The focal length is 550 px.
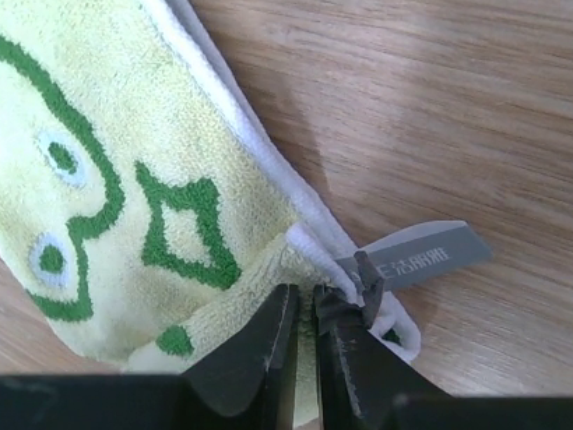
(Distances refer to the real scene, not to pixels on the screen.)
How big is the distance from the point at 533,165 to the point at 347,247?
51mm

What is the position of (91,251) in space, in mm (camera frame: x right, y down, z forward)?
(-65, 13, 186)

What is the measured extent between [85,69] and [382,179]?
89 mm

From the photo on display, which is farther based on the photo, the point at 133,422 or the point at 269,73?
the point at 269,73

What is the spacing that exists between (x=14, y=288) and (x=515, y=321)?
0.234m

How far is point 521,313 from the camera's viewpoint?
0.410 ft

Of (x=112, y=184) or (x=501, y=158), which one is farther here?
(x=112, y=184)

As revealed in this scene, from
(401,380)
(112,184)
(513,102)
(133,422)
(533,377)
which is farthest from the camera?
(112,184)

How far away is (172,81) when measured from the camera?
0.146 metres

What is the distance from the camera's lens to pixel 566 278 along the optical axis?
0.115 meters

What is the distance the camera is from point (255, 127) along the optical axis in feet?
0.459

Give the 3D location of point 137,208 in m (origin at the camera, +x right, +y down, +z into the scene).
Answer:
(-0.044, -0.002, 0.166)

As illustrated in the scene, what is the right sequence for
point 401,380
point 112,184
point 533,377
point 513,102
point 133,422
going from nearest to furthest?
point 133,422
point 401,380
point 513,102
point 533,377
point 112,184

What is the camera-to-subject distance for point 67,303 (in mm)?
201

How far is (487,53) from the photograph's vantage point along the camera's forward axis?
0.106 metres

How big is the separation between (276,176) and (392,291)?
0.042m

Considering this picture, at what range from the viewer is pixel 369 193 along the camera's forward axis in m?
0.135

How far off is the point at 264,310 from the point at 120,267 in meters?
0.077

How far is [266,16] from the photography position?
130 millimetres

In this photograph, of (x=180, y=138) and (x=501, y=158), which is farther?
(x=180, y=138)

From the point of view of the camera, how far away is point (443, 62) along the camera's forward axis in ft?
0.365

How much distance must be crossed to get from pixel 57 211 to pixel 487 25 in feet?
0.481

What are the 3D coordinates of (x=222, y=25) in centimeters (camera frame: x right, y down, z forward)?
(-1.6, -4.7, 13.8)
